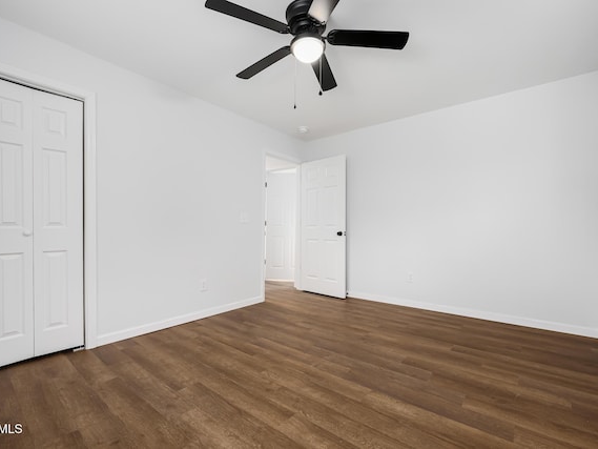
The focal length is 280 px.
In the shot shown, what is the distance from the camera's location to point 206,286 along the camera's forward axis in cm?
336

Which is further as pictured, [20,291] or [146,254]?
[146,254]

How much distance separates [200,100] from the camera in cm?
333

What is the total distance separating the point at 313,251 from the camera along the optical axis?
4594 millimetres

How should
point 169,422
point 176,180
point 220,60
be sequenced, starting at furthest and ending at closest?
point 176,180, point 220,60, point 169,422

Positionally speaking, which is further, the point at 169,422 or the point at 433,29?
the point at 433,29

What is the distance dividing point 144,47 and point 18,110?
1068 mm

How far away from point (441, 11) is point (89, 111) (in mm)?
2906

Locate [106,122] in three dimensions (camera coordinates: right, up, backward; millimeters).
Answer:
(-1754, 931, -2587)

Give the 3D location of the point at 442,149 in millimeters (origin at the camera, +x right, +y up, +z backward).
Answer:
(1835, 948, -3522)

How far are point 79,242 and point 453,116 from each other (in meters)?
4.22

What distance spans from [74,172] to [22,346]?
1410 millimetres

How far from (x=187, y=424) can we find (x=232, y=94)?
10.0ft

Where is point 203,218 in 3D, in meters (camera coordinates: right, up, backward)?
(-1.13, 0.07, -3.35)

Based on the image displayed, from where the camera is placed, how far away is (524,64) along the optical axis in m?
2.53

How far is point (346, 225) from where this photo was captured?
14.4ft

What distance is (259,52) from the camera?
239 centimetres

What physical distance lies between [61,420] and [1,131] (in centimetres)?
204

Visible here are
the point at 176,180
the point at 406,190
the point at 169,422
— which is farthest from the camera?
the point at 406,190

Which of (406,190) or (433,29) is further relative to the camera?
(406,190)

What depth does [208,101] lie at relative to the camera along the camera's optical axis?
11.1 feet

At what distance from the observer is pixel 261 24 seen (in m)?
1.74

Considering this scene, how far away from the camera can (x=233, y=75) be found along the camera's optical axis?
2.80 metres
